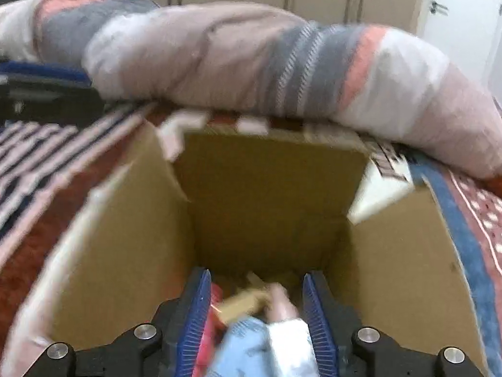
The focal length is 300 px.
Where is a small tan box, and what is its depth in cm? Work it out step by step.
Pixel: (241, 300)
Opposite edges: (215, 317), (269, 293)
Apparent size = sqrt((269 - 215)**2 + (317 - 293)**2) = 59 px
Real size ~ 5.0 cm
Depth = focal length * real size / apparent size = 300 * 5.0 / 59 = 25.4 cm
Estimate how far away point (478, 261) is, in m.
0.32
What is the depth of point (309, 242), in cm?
24.8
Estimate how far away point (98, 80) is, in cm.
57.8
